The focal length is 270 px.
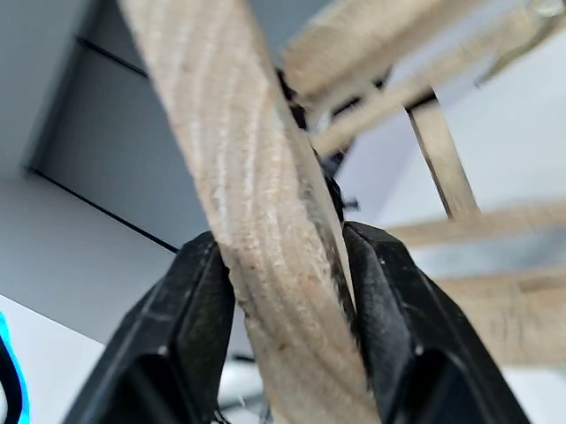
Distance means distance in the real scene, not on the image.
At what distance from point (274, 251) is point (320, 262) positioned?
1.2 cm

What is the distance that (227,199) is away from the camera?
2.80 inches

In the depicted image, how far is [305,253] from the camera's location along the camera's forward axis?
0.068 metres

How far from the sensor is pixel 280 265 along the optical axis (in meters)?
0.069

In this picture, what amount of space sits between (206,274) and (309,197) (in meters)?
0.031

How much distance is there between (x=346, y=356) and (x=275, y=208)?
42mm

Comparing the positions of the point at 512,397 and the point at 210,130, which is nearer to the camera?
the point at 512,397

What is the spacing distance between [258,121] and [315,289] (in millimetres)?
46

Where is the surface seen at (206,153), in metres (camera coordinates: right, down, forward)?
(-0.022, -0.019, 0.072)

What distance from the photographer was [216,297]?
66 millimetres

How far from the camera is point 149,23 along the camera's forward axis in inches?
2.90

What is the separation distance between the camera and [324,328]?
0.069 meters

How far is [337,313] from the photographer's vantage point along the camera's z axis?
2.69 inches

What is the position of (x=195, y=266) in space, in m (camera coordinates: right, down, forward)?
(-0.022, 0.010, 0.064)

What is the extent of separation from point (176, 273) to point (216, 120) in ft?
0.134

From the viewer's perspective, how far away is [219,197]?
2.81 inches

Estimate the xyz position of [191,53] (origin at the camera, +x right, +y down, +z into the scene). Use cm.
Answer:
(-2.6, -4.6, 7.3)

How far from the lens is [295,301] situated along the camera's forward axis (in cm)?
6.9

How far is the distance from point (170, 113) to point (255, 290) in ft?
0.174
